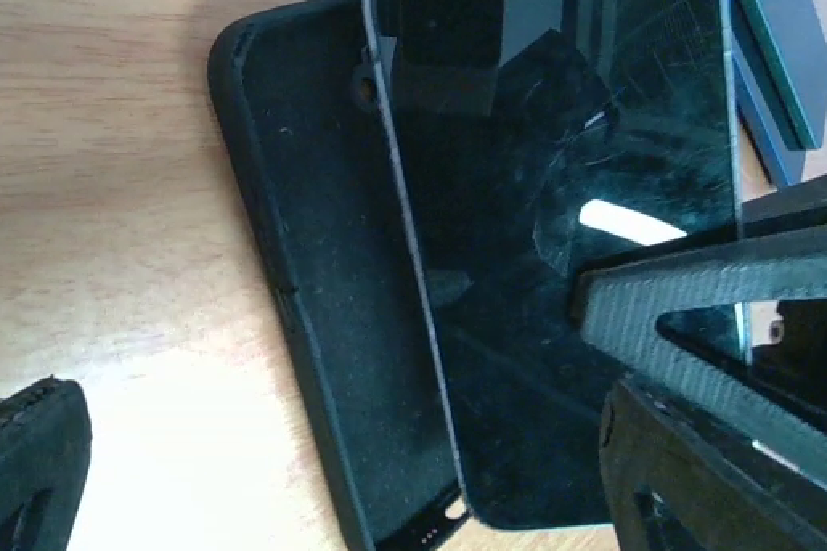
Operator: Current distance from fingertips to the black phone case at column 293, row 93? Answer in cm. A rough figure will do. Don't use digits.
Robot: Eight centimetres.
